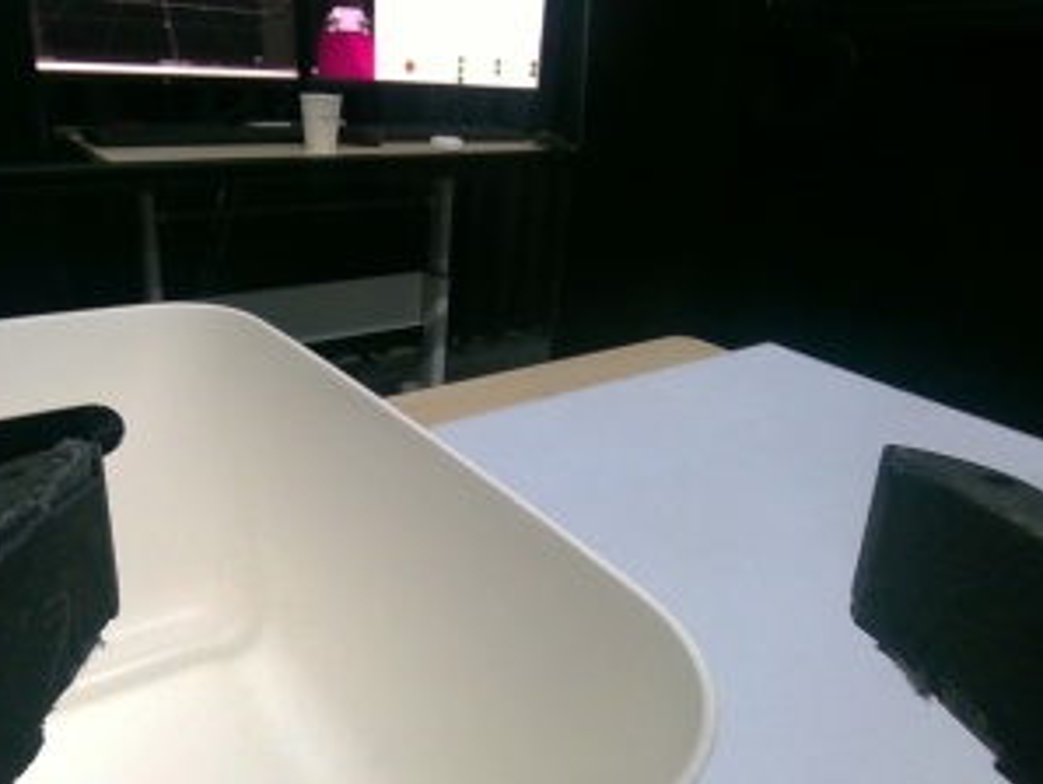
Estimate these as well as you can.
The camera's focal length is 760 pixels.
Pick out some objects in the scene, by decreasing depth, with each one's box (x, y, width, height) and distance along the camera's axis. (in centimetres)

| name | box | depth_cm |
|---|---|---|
| desk | [60, 130, 486, 255] | 204.6 |
| white cup | [301, 94, 42, 60] | 132.5 |
| desk | [388, 336, 336, 91] | 62.3 |

